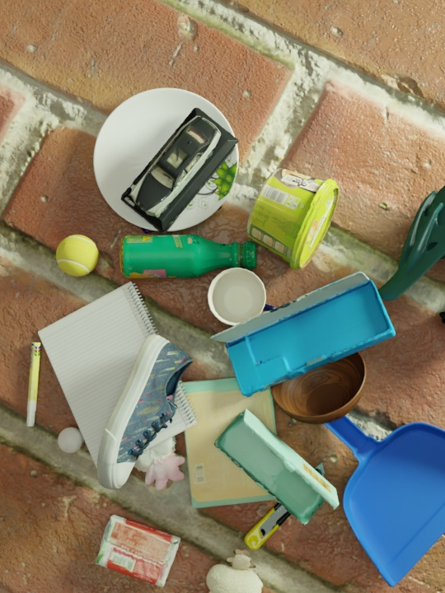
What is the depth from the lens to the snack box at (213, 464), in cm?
117.2
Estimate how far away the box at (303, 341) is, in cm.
108.9
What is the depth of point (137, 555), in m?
1.150
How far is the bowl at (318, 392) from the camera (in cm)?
115.2
